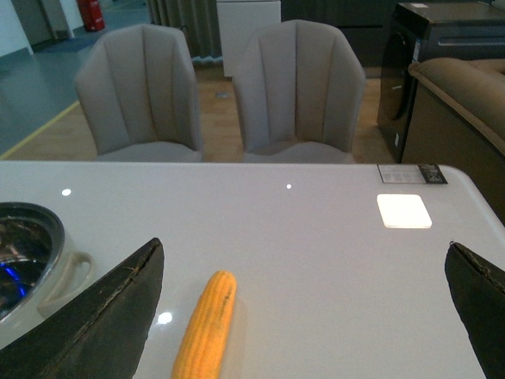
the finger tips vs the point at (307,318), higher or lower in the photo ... higher
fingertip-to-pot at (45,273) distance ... 368 millimeters
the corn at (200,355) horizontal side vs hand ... left
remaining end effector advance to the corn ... 138 millimeters
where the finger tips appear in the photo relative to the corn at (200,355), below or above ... above
